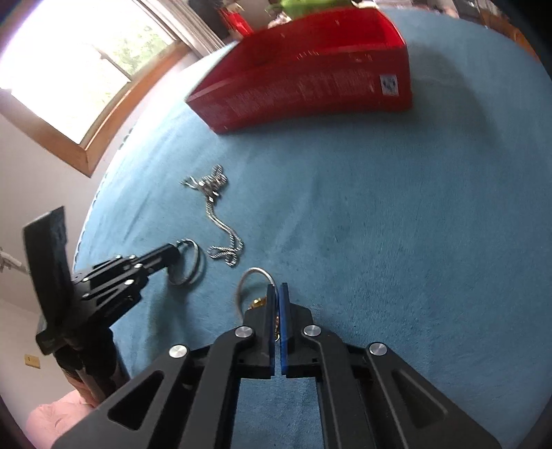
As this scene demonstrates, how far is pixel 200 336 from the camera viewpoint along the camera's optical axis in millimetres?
160

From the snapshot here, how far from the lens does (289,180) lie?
17.4 cm

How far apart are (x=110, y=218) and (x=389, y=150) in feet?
1.640

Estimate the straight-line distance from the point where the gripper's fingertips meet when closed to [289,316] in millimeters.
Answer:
40

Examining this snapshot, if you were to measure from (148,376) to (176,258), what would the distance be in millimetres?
166

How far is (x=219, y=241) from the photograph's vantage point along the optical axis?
0.186 m

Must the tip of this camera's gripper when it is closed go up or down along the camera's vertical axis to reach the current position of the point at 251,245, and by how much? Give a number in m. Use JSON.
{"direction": "up", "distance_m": 0.028}

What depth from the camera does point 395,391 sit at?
44 millimetres

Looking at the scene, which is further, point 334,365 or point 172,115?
point 172,115

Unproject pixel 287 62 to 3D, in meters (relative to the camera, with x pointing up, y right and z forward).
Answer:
(0.147, 0.010, 0.136)

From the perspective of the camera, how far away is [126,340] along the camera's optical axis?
0.207m

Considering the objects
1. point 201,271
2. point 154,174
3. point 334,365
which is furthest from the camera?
point 154,174

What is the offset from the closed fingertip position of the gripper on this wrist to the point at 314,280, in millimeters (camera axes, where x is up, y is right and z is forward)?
(7, 25, 8)

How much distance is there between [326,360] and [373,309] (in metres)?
0.066

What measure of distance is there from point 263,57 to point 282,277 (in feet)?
1.299

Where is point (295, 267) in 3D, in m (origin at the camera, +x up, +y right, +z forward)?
(-0.022, 0.014, 0.146)

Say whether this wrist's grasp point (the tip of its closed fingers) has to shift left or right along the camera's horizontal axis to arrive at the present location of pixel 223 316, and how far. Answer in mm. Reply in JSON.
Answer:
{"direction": "left", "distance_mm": 42}

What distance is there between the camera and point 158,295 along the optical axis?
0.201 metres

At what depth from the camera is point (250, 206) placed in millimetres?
183

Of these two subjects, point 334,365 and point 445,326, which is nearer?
point 334,365

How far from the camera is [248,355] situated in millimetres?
71

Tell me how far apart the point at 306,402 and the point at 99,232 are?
0.525m

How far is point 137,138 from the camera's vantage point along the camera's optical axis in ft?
1.573

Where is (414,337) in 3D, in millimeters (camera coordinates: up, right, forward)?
(-61, 83, 95)

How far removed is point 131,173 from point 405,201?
496 mm

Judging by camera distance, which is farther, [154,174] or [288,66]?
[154,174]

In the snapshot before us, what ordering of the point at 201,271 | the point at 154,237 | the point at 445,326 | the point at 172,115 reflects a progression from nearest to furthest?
the point at 445,326 < the point at 201,271 < the point at 154,237 < the point at 172,115
